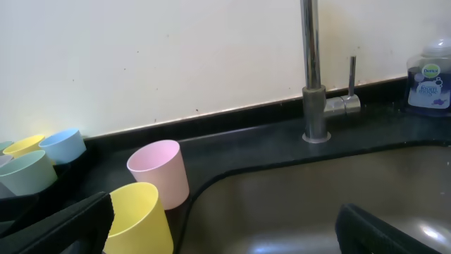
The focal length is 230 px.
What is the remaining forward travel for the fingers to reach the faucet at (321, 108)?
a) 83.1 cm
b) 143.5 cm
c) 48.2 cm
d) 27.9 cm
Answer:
d
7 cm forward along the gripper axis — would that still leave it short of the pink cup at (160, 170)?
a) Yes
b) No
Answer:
a
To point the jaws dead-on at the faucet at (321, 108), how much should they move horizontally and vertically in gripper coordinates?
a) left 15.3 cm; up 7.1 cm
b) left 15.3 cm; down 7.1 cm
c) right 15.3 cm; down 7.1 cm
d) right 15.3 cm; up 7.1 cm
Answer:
c
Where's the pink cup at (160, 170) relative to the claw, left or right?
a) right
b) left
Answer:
b
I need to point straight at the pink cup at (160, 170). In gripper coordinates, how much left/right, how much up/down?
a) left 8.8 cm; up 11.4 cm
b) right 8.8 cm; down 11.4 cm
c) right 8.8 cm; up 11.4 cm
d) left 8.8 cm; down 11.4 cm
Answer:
d
